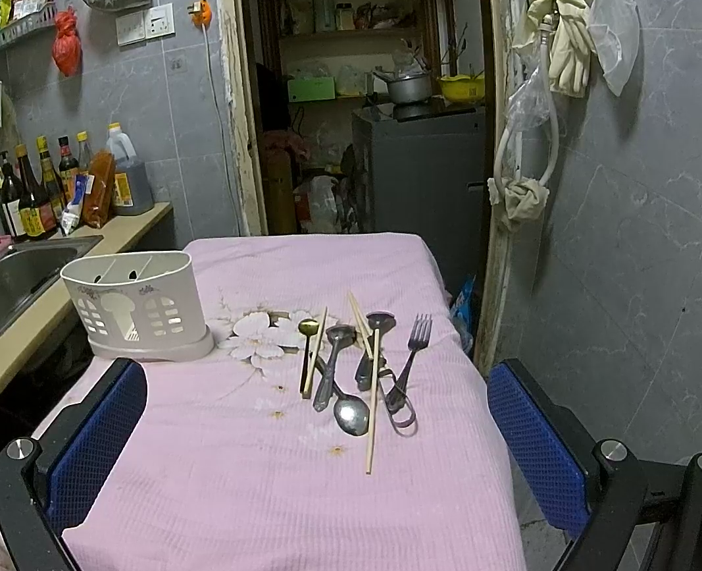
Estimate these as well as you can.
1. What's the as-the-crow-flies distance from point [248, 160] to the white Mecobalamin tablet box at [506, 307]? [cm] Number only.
Not in frame
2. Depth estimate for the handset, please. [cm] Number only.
No handset in this image
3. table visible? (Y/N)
Y
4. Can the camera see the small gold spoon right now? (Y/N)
Y
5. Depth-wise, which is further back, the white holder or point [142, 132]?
point [142, 132]
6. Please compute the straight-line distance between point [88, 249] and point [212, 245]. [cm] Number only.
31.6
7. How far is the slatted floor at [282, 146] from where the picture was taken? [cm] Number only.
Not in this picture
